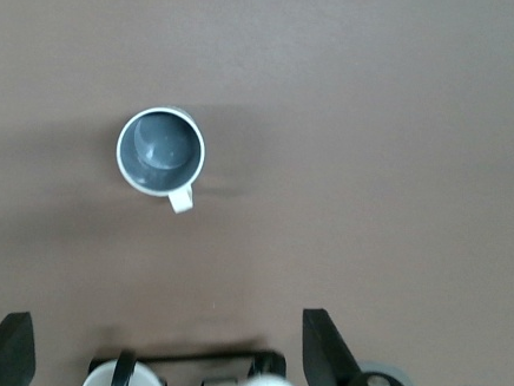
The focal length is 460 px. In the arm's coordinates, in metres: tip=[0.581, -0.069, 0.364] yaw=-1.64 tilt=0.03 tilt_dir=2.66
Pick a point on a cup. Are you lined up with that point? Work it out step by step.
Cup: at (160, 143)
Spot straight below the gripper: (189, 160)
Offset right in the image ≈ -0.033 m
Offset up in the image ≈ 0.019 m
Image right, in the arm's axes = (cos(yaw), sin(yaw)) = (cos(-1.64), sin(-1.64)) = (-0.069, -0.998)
Image up, in the arm's axes = (-sin(yaw), cos(yaw)) = (0.998, -0.069)
Move = offset right × image right + offset up × image up = -0.033 × (-0.069, -0.998) + 0.019 × (0.998, -0.069) = (0.021, 0.032) m
New position = tip + move = (0.581, -0.069) + (0.021, 0.032) = (0.602, -0.037) m
Length of the move = √(0.021² + 0.032²) = 0.038 m
Lined up (within 0.02 m)? 0.038 ≥ 0.02, so no
